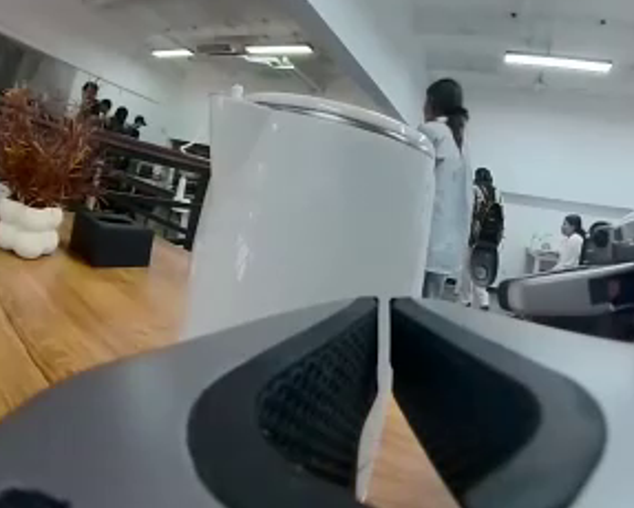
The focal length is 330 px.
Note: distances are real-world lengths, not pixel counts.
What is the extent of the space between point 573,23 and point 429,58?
211.7 centimetres

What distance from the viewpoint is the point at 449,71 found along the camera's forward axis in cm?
422.0

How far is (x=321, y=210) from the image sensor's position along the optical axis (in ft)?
0.499

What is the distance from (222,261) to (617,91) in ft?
18.419

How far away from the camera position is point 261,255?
6.21 inches

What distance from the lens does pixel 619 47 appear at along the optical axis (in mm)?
2448

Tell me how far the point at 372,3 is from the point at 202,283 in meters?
3.287

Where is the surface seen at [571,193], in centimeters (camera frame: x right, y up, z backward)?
(343.9, 61.8, -374.4)

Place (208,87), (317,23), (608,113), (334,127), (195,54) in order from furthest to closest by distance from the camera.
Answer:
(208,87)
(195,54)
(608,113)
(317,23)
(334,127)

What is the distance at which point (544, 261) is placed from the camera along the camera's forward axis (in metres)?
3.668

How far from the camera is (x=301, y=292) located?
158mm

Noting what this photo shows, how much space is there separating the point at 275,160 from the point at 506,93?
516.8cm

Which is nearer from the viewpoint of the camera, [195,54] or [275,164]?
[275,164]

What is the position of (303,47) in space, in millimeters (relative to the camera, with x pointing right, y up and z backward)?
(-277, 2825, -4065)

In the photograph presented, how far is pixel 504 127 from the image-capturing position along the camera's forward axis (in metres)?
4.025

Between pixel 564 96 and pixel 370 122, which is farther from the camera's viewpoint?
pixel 564 96

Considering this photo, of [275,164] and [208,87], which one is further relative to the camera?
[208,87]

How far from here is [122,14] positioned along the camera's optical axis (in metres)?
5.078

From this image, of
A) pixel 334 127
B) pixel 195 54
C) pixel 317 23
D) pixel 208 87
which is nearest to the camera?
pixel 334 127

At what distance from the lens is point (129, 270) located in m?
0.593

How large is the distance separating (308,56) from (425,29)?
2.008 metres

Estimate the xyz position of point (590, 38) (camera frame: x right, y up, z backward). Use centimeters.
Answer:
(323.0, 233.0, -252.2)

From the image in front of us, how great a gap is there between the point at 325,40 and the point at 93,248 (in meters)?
2.402
